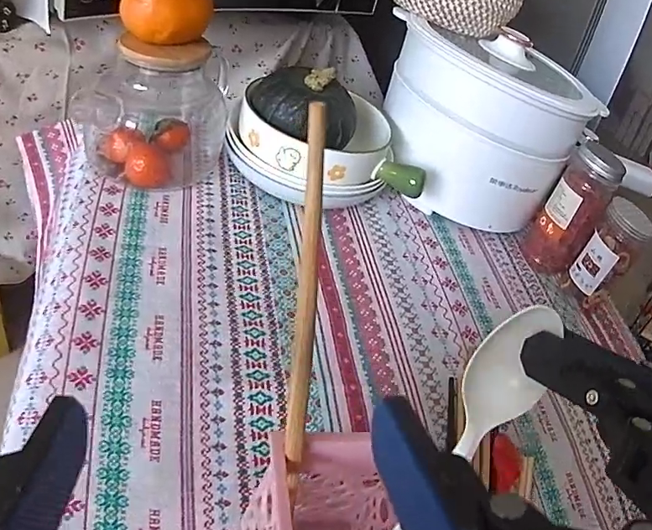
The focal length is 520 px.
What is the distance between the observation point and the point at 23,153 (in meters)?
0.480

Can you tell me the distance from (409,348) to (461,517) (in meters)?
0.330

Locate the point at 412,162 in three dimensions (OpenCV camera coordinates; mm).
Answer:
(91, -105, 524)

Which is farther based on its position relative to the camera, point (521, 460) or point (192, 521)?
point (521, 460)

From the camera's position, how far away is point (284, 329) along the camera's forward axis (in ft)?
1.224

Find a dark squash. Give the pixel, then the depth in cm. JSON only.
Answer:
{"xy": [285, 107], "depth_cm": 43.9}

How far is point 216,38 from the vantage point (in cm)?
58.9

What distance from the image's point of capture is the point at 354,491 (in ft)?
0.804

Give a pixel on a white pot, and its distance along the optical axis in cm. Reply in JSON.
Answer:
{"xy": [489, 142], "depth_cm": 46.8}

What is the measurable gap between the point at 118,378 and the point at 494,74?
0.395m

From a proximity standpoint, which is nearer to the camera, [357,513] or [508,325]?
[508,325]

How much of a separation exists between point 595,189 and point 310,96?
30.0 cm

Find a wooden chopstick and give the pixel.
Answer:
(305,284)

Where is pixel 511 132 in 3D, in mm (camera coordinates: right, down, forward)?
(179, -123, 456)

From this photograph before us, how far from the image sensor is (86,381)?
0.289m

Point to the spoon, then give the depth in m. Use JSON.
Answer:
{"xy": [498, 376], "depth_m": 0.189}

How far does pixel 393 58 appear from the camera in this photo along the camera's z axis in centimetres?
78.6

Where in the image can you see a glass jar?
(158, 129)

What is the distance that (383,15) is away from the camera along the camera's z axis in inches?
29.02

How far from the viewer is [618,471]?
0.113m

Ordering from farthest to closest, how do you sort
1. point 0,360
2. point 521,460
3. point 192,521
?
point 0,360
point 521,460
point 192,521

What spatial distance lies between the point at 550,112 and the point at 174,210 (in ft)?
1.175

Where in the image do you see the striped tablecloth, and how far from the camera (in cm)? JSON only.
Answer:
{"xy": [183, 284], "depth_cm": 37.4}
